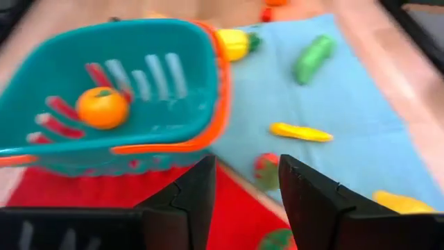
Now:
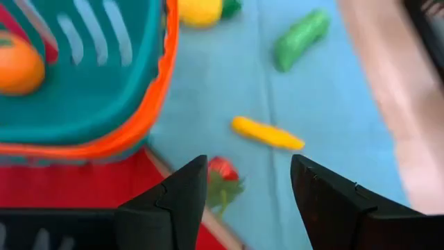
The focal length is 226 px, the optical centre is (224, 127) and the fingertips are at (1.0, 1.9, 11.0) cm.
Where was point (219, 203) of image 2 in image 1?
[271, 186]
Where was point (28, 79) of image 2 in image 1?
[120, 115]
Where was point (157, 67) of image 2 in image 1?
[217, 92]
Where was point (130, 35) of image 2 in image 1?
[185, 75]
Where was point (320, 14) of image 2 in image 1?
[325, 37]
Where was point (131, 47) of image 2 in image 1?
[187, 84]
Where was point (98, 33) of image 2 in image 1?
[162, 78]
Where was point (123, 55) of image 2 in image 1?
[181, 91]
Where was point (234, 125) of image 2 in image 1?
[272, 129]
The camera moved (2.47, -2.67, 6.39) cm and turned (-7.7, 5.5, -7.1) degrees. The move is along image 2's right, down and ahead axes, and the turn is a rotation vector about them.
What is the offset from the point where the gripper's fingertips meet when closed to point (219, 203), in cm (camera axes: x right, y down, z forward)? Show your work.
Match in image 1: (271, 186)
Lens distortion: small
With the camera's turn undone = (271, 186) rotated by (7.7, -5.5, 7.1) degrees = (242, 158)
Parallax in y = 158 − 203 = -45 px
Pixels from centre = 158 − 127 = 31 px
Depth = (focal length × move down − pixels from centre × move ahead) / parallax = (226 × (-2.67) − 31 × 6.39) / (-45) = (-603.42 − 198.09) / (-45) = -801.51 / (-45) = 17.8 cm
Right of the camera = (x − centre x) × depth / focal length = (219 − 224) × 17.8 / 226 = -0.4 cm
Down from the camera = (y − centre y) × depth / focal length = (203 − 127) × 17.8 / 226 = 6.0 cm
From the fingertips = (right, down, depth) − fingertips = (-0.4, 6.0, 17.8) − (1.0, 1.9, 11.0) = (-1.4, 4.1, 6.8) cm
If I closed now, would that point be between the fingertips? no
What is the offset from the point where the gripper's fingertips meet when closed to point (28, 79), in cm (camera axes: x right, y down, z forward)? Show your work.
Match in image 1: (120, 115)
Lens distortion: small
With the camera's turn undone = (120, 115) rotated by (7.7, -5.5, 7.1) degrees = (94, 68)
Parallax in x = 94 − 28 = 66 px
Pixels from centre = 94 − 224 = -130 px
Depth = (focal length × move right − pixels from centre × move ahead) / parallax = (226 × 2.47 − (-130) × 6.39) / 66 = (558.22 − (-830.7)) / 66 = 1388.92 / 66 = 21.0 cm
Right of the camera ≈ -18.4 cm
Down from the camera ≈ -4.6 cm
From the fingertips = (right, down, depth) − fingertips = (-18.4, -4.6, 21.0) − (1.0, 1.9, 11.0) = (-19.4, -6.5, 10.0) cm
If I closed now, would that point be between the fingertips? no
